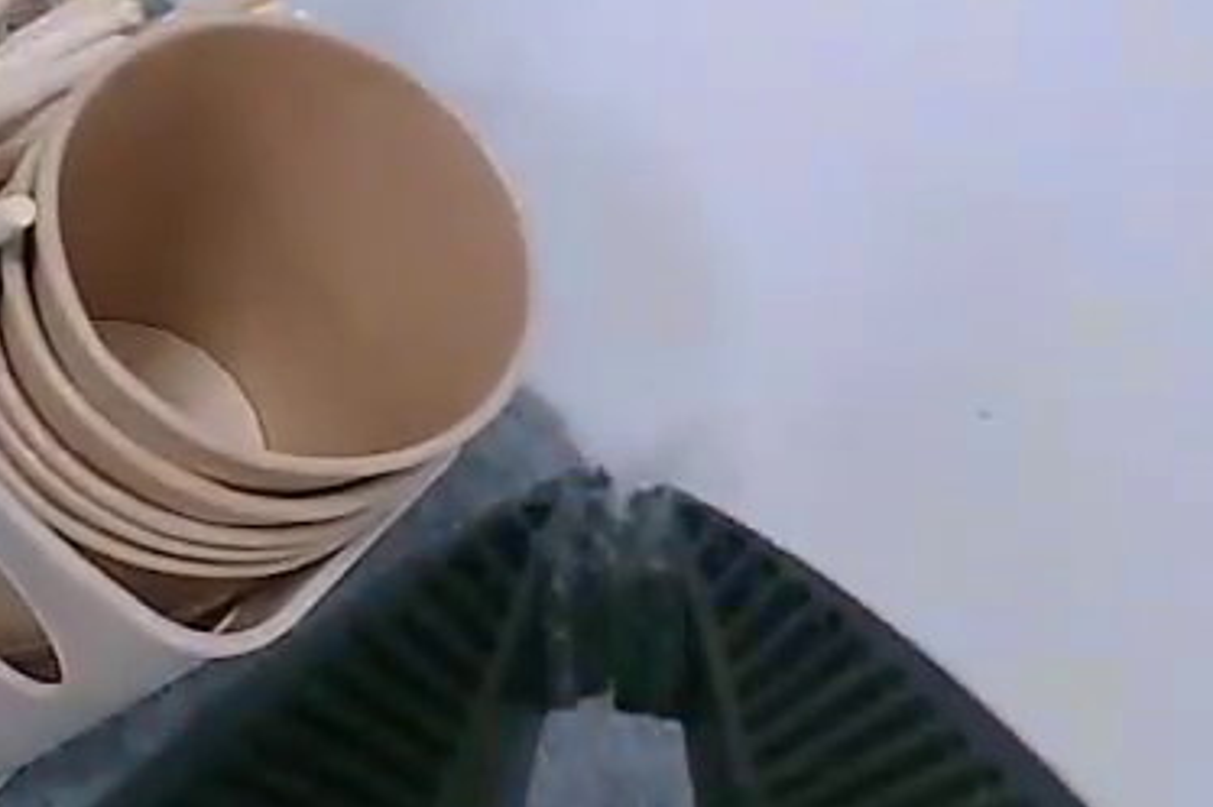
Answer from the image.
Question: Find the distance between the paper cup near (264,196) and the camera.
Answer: 25.5 cm

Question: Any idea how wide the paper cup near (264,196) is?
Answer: 7.4 cm

